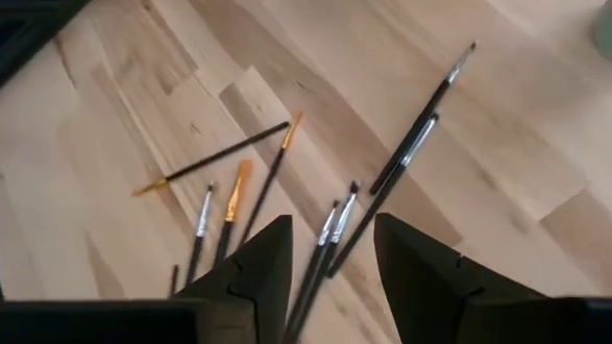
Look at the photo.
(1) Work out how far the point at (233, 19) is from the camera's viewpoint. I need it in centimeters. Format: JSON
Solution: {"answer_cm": 33.1}
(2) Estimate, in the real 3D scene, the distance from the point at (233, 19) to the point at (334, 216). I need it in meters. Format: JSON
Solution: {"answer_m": 0.218}
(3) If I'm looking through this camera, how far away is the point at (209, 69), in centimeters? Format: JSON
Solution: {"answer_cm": 33.0}
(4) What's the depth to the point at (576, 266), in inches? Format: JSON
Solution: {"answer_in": 8.6}
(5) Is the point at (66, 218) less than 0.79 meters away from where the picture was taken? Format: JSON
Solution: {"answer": true}
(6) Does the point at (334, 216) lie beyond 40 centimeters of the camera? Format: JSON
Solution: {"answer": false}
